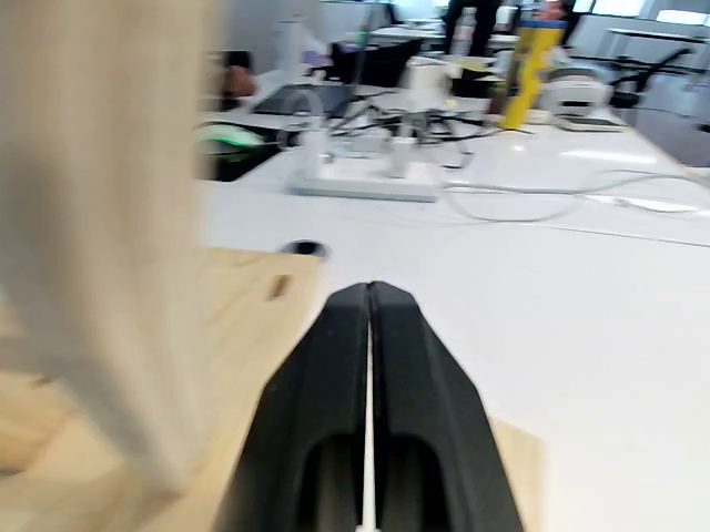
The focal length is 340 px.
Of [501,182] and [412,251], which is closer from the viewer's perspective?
[412,251]

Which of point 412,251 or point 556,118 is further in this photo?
point 556,118

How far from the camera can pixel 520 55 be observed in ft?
2.30

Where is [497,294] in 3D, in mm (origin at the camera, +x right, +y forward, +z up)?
(132, 328, -13)

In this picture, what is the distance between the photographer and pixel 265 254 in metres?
0.32

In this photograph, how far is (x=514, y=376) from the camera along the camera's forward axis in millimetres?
254

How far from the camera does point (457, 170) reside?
0.58 metres

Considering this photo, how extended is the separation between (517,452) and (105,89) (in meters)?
0.25

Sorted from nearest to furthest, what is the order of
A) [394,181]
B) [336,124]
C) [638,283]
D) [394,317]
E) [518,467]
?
[394,317]
[518,467]
[638,283]
[394,181]
[336,124]

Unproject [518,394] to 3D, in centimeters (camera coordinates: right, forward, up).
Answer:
(11.3, 24.2, -8.1)

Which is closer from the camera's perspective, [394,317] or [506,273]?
[394,317]

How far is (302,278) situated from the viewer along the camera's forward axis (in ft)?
0.96

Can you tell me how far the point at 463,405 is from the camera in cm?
6.1

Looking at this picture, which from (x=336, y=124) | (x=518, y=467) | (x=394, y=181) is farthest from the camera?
(x=336, y=124)

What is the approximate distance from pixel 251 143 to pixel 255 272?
0.42 m

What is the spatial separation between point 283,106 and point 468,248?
2.361 feet

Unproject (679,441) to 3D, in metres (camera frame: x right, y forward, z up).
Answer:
(0.207, 0.216, -0.105)

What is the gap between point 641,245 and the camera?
40.1 centimetres

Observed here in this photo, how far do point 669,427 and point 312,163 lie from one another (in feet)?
1.48

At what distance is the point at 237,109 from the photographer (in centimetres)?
86.7

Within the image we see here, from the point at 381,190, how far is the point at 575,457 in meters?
0.38

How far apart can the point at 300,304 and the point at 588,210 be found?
436 millimetres

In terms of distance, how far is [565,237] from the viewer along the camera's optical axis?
0.41 metres
